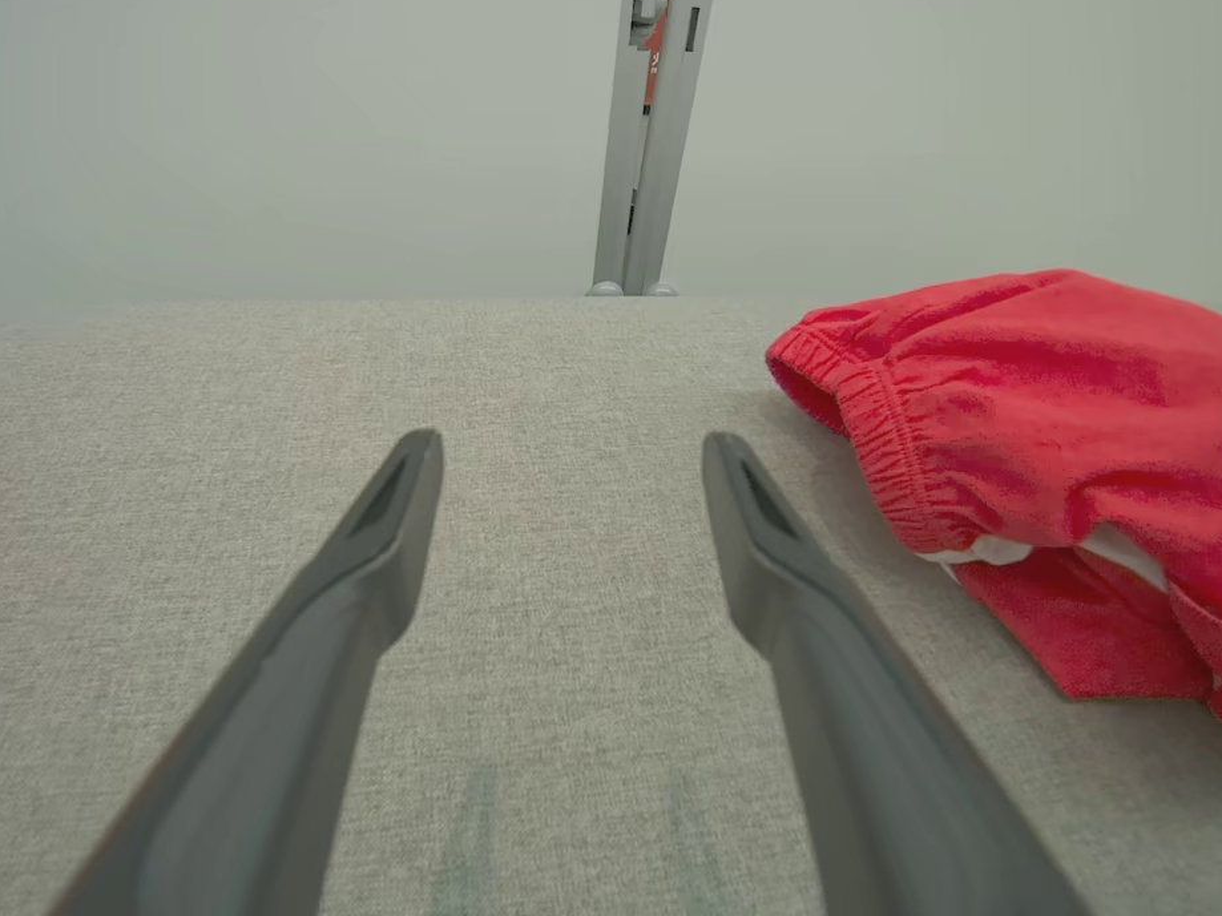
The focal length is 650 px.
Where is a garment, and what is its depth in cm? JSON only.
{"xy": [1133, 472], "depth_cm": 15.3}
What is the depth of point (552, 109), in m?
0.573
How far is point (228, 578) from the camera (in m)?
0.195
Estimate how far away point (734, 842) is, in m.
0.148
